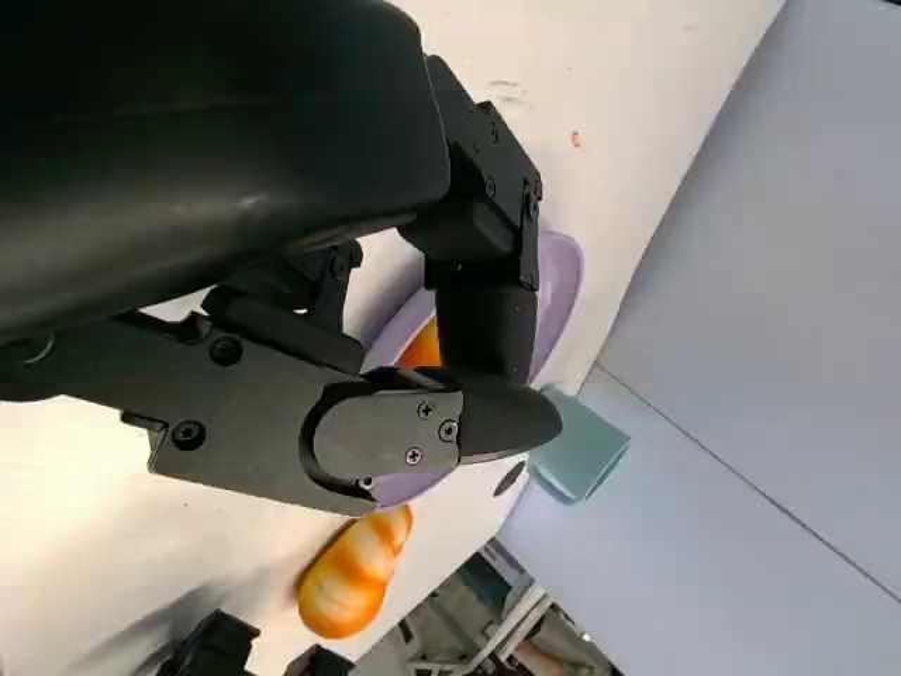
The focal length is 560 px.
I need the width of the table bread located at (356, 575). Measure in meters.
0.051 m.

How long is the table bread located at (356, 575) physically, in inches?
4.0 in.

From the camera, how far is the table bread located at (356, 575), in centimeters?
35.4 cm.

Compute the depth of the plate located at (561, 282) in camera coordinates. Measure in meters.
0.361 m.

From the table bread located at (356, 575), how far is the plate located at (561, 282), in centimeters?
23.0 cm.

